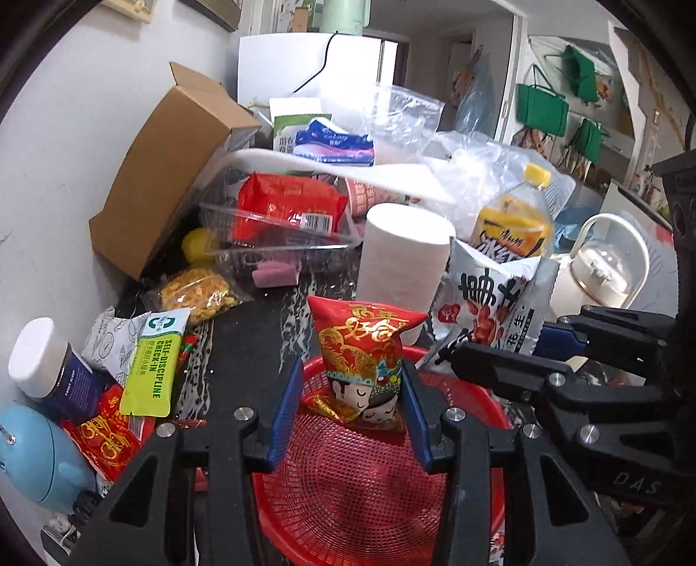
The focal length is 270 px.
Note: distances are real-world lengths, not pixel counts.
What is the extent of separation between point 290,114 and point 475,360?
0.525 m

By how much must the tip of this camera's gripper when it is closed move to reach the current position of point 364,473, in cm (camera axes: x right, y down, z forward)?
(1.5, 10.4, 4.4)

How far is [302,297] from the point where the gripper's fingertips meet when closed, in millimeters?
198

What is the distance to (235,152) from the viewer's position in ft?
0.889

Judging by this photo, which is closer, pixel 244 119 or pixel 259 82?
pixel 244 119

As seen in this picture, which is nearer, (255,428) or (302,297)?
(255,428)

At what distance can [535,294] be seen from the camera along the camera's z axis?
0.100 meters

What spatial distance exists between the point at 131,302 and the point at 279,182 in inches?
10.42

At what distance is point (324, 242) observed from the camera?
32.9cm

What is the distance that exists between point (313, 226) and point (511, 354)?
281 mm

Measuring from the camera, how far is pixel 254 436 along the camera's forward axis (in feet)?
0.231

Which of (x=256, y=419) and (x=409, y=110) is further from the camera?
(x=409, y=110)

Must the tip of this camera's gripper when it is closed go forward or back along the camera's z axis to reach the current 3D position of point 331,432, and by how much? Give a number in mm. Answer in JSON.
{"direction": "forward", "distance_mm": 67}

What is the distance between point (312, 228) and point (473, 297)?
25.3 centimetres

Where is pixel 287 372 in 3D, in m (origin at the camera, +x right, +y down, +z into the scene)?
(-0.024, 0.031, 0.103)

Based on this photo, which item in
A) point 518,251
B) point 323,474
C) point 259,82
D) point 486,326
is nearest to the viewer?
point 486,326

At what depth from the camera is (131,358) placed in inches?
7.40

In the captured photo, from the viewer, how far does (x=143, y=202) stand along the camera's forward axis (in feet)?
0.715

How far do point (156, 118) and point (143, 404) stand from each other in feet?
0.861

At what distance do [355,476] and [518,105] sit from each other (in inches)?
82.42

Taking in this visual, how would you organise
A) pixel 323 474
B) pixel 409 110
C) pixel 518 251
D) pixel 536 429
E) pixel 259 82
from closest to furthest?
pixel 536 429 < pixel 323 474 < pixel 518 251 < pixel 409 110 < pixel 259 82

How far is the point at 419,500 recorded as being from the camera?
15.7cm

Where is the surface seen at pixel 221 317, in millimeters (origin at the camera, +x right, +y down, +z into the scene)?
(-143, 26, 282)

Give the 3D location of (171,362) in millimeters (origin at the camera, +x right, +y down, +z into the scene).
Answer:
(-150, 58, 189)

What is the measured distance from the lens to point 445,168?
15.75 inches

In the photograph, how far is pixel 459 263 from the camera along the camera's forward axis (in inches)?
4.12

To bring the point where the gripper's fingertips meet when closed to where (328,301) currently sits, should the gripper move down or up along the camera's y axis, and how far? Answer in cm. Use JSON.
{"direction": "up", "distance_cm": 3.2}
